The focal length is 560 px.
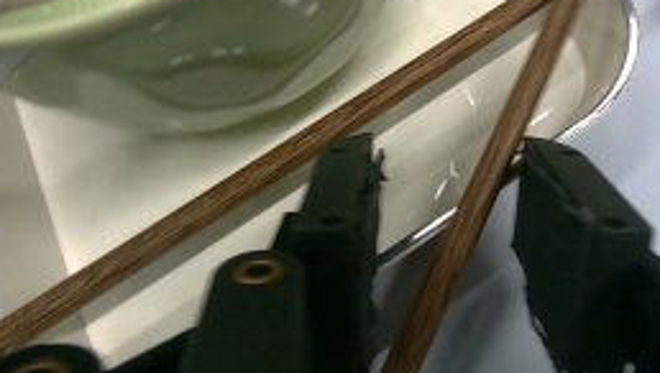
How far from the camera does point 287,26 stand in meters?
0.095

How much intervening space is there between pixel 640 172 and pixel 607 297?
0.184ft

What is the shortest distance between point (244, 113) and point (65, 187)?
2.53 inches

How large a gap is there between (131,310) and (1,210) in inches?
1.62

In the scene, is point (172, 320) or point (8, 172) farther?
point (8, 172)

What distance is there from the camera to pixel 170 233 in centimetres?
11.6

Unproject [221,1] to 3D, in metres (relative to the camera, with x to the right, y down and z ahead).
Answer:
(-0.016, -0.027, 0.082)

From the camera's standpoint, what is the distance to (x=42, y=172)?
6.31 inches

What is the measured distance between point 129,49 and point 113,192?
7.3 cm

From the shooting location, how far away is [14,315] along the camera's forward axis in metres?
0.104

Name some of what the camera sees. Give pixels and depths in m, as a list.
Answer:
- pale green ceramic bowl (172, 1): 0.078 m

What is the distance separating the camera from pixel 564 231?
75 millimetres

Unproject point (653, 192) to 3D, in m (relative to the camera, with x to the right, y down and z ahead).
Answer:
(0.068, 0.001, 0.110)

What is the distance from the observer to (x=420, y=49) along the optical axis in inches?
5.52

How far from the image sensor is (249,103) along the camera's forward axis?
116 mm

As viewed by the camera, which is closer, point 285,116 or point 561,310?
point 561,310

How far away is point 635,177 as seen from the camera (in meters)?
0.113

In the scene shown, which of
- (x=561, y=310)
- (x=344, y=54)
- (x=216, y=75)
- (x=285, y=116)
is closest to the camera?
(x=561, y=310)
